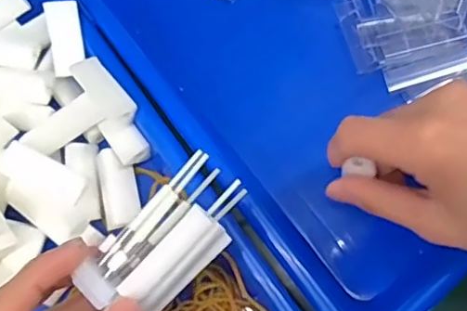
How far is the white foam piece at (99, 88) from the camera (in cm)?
31.9
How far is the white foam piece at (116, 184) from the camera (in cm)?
31.6
